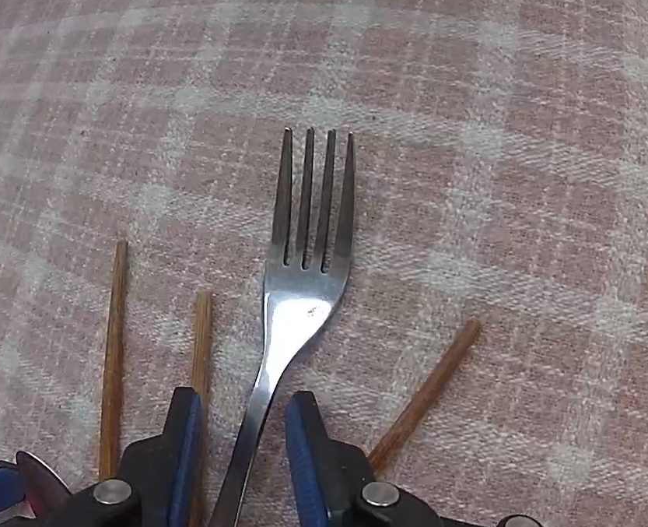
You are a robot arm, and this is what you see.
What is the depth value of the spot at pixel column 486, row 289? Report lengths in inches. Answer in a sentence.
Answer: I'd say 4.8 inches.
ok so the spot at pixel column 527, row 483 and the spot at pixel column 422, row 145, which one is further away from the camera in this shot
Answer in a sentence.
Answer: The spot at pixel column 422, row 145 is further away.
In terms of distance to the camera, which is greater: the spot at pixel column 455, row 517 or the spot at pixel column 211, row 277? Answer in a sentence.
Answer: The spot at pixel column 211, row 277 is further away.
